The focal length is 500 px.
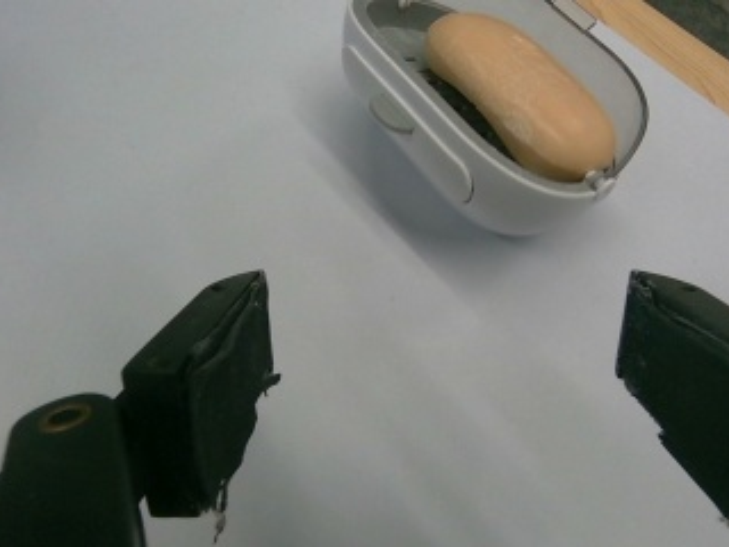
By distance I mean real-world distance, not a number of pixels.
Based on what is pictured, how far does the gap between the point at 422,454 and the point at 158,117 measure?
200 millimetres

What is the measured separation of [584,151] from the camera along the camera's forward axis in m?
0.169

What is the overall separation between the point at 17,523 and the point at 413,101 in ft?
0.543

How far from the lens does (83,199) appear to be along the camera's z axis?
0.231 meters

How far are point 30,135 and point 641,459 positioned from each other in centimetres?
30.1

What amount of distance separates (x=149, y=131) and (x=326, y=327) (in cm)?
13.4

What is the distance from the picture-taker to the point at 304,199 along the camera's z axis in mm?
227

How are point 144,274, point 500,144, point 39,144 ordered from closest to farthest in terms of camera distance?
1. point 500,144
2. point 144,274
3. point 39,144

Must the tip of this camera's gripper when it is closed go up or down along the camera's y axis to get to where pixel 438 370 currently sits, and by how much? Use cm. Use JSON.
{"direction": "down", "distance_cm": 3.1}

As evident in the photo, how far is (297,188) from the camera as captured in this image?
229 mm

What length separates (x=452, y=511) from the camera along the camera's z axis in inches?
6.73

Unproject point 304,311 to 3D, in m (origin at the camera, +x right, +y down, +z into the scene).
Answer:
(-0.024, 0.015, 0.205)

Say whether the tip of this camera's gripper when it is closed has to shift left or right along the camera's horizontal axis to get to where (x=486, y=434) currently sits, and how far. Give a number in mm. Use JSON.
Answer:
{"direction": "right", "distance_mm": 28}

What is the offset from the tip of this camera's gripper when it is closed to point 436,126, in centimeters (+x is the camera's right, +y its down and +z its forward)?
(0.8, -5.9, 6.5)

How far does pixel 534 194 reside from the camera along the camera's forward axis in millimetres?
164

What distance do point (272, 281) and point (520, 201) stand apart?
106mm

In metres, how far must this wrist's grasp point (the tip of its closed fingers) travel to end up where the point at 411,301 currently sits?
0.093

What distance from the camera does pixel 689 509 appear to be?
0.167 metres

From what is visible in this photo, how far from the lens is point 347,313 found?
203 mm

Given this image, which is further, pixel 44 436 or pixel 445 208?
pixel 445 208

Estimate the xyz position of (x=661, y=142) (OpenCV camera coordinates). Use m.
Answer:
(0.147, -0.065, 0.232)

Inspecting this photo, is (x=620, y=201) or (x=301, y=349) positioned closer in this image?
(x=301, y=349)

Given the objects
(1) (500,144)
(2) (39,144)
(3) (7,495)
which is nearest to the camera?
(3) (7,495)

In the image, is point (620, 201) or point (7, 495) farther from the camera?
point (620, 201)

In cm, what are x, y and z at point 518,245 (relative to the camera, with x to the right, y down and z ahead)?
(6.8, -1.3, 21.3)

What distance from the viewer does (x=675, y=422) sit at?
7.7 cm

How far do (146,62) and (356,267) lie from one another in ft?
0.530
